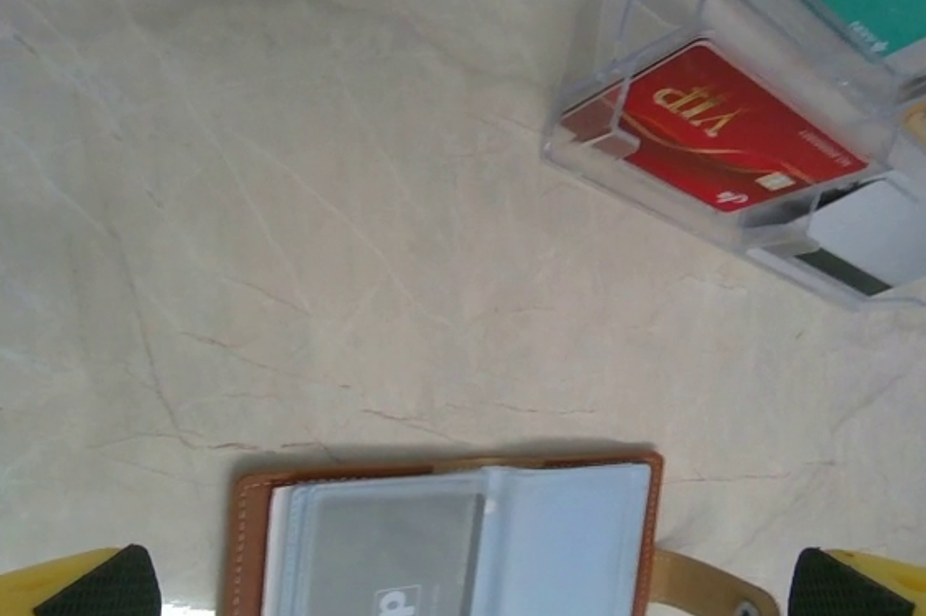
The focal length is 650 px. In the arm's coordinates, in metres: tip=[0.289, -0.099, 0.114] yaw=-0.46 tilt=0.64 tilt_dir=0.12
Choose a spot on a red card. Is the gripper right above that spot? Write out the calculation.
Red card: pixel (725, 132)
Spot straight below the gripper: (278, 434)
Error right in the picture: about 0.127 m
Error up in the picture: about 0.085 m
Picture right, in the arm's axes = (cos(yaw), sin(yaw)) = (cos(-0.46), sin(-0.46)) = (0.896, -0.444)
Picture up, in the arm's axes = (-sin(yaw), cos(yaw)) = (0.444, 0.896)
Move = error right * picture right + error up * picture up = 0.127 * (0.896, -0.444) + 0.085 * (0.444, 0.896) = (0.152, 0.020) m
Goal = tip + move = (0.289, -0.099) + (0.152, 0.020) = (0.441, -0.079) m
Distance to move = sqrt(0.152^2 + 0.020^2) = 0.153 m
Lined up (within 0.02 m)? 0.153 >= 0.02, so no
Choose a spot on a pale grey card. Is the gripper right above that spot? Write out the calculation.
Pale grey card: pixel (890, 236)
Spot straight below the gripper: (278, 434)
Error right in the picture: about 0.226 m
Error up in the picture: about 0.055 m
Picture right, in the arm's axes = (cos(yaw), sin(yaw)) = (cos(-0.46), sin(-0.46)) = (0.896, -0.444)
Picture up, in the arm's axes = (-sin(yaw), cos(yaw)) = (0.444, 0.896)
Move = error right * picture right + error up * picture up = 0.226 * (0.896, -0.444) + 0.055 * (0.444, 0.896) = (0.227, -0.051) m
Goal = tip + move = (0.289, -0.099) + (0.227, -0.051) = (0.516, -0.150) m
Distance to move = sqrt(0.227^2 + (-0.051)^2) = 0.233 m
Lined up (within 0.02 m)? 0.233 >= 0.02, so no
